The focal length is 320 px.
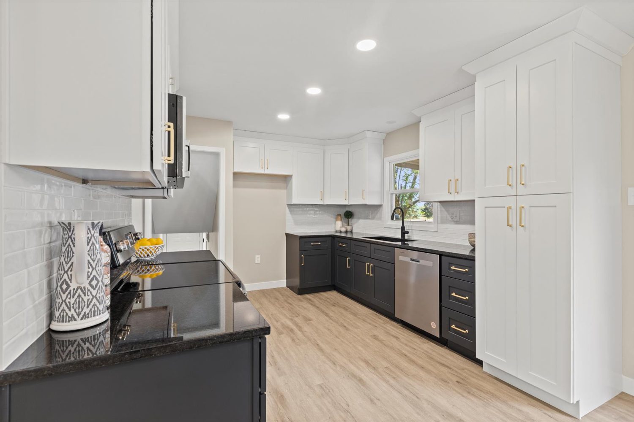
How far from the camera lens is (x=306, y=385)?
7.35 ft

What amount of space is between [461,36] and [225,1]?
1480 mm

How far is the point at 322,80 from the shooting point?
275 cm

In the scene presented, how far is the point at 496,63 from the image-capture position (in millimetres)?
2271

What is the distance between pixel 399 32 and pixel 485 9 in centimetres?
48

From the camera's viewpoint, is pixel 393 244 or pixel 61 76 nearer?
pixel 61 76

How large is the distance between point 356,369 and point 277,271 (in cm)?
271

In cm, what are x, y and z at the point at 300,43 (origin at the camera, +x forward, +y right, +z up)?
(215, -11, 115)

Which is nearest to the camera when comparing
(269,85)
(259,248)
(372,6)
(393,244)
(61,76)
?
(61,76)

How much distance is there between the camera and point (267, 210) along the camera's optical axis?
16.1 ft

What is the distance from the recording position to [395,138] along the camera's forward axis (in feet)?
14.4

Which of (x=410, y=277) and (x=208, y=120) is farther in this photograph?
(x=208, y=120)

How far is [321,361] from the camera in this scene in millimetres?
2576

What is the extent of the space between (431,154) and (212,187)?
2607 mm

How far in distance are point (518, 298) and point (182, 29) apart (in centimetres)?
280

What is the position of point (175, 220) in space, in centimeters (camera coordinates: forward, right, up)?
(398, -178, -13)

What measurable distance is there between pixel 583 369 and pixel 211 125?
4045 mm

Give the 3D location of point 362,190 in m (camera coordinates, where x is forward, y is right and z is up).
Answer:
(4.58, 0.66, 0.30)

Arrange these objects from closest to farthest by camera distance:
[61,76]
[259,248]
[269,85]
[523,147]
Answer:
[61,76], [523,147], [269,85], [259,248]

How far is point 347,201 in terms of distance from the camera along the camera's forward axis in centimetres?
485

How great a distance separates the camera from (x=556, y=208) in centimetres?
192

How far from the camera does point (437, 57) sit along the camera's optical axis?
7.64 feet

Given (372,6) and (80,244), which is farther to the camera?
(372,6)
